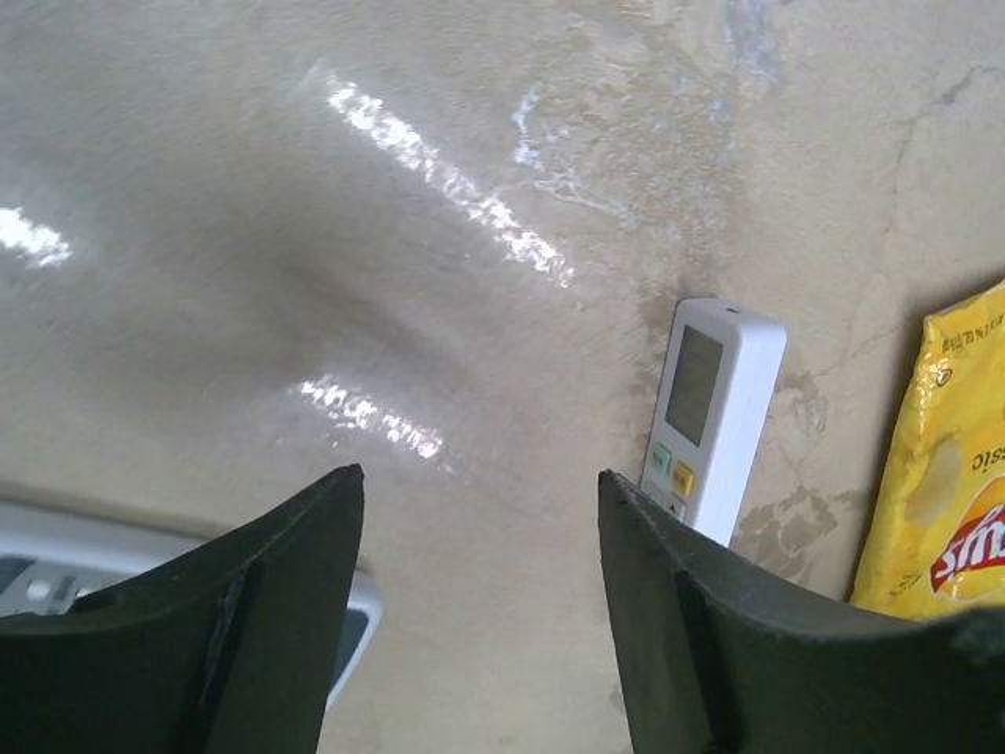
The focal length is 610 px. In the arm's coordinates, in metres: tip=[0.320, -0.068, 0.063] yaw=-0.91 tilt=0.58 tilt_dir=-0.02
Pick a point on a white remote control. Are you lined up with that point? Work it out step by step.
White remote control: pixel (724, 354)
Where the gripper would land: (422, 401)
Offset right in the image ≈ 0.091 m
Offset up in the image ≈ 0.014 m
Image right, in the arm's axes = (cos(yaw), sin(yaw)) = (cos(-0.91), sin(-0.91)) = (0.614, -0.790)
Image up, in the arm's axes = (-sin(yaw), cos(yaw)) = (0.790, 0.614)
Move = offset right × image right + offset up × image up = 0.091 × (0.614, -0.790) + 0.014 × (0.790, 0.614) = (0.067, -0.063) m
New position = tip + move = (0.320, -0.068) + (0.067, -0.063) = (0.387, -0.131) m
Length of the move = √(0.067² + (-0.063)²) = 0.092 m
Lined up (within 0.02 m)? 0.092 ≥ 0.02, so no
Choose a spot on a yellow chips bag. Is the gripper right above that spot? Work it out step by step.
Yellow chips bag: pixel (933, 558)
Where the gripper would land: (422, 401)
Offset right in the image ≈ 0.270 m
Offset up in the image ≈ -0.131 m
Image right, in the arm's axes = (cos(yaw), sin(yaw)) = (cos(-0.91), sin(-0.91)) = (0.614, -0.790)
Image up, in the arm's axes = (-sin(yaw), cos(yaw)) = (0.790, 0.614)
Move = offset right × image right + offset up × image up = 0.270 × (0.614, -0.790) + (-0.131) × (0.790, 0.614) = (0.062, -0.294) m
New position = tip + move = (0.320, -0.068) + (0.062, -0.294) = (0.382, -0.362) m
Length of the move = √(0.062² + (-0.294)²) = 0.300 m
Lined up (within 0.02 m)? 0.300 ≥ 0.02, so no
